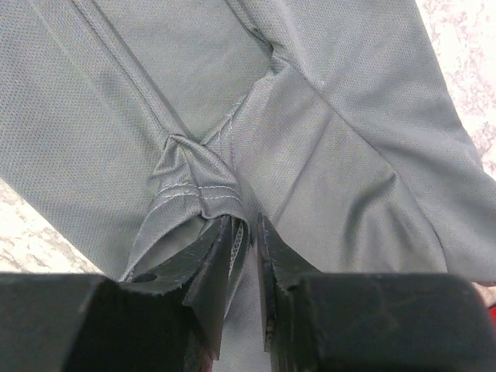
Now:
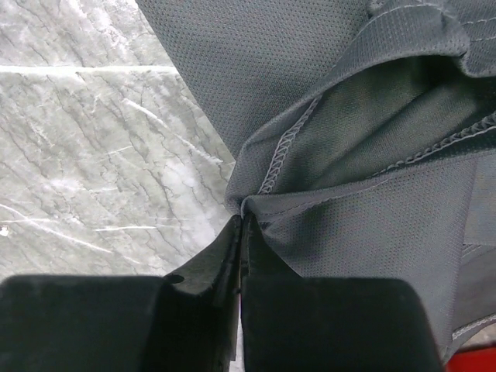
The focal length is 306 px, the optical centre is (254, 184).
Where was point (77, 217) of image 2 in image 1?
out of view
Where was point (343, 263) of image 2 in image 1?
hidden
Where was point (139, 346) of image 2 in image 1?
on the gripper
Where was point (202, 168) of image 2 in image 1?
hidden
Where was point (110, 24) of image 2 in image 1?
out of view
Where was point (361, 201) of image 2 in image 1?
hidden
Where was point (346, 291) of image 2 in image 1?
on the gripper
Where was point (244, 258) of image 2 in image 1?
on the gripper
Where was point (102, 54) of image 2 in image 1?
out of view
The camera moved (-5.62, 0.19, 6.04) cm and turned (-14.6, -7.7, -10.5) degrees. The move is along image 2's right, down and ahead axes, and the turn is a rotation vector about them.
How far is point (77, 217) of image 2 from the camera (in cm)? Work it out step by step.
Same point in image 1: out of view, so can't triangulate
Depth by eye: about 15.1 cm
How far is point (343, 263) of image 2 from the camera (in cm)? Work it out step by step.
Same point in image 1: hidden, so can't triangulate
Depth by eye: about 13.7 cm
